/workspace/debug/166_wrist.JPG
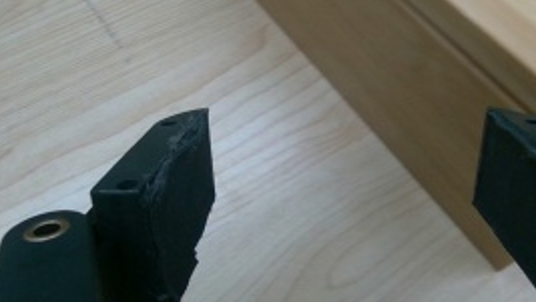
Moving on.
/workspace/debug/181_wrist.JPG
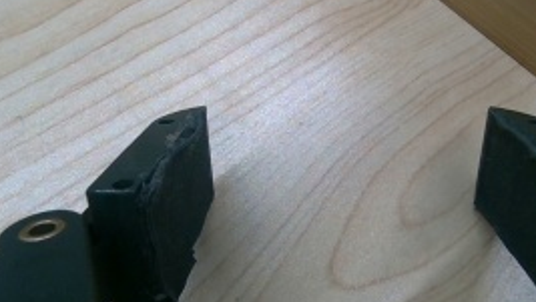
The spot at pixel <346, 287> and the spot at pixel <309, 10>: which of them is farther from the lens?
spot at pixel <309, 10>

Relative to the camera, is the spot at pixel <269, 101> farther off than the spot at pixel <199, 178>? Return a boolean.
true

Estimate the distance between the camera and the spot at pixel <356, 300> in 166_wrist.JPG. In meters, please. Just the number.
0.161

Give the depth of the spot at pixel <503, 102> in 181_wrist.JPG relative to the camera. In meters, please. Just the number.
0.110

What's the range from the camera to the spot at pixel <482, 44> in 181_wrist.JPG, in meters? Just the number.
0.118

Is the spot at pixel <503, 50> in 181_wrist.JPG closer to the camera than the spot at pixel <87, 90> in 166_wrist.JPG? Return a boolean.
true

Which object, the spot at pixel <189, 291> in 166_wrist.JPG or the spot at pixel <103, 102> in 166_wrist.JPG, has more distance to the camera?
spot at pixel <103, 102> in 166_wrist.JPG

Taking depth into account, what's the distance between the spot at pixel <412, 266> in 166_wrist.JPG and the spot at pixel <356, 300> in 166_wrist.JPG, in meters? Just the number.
0.026

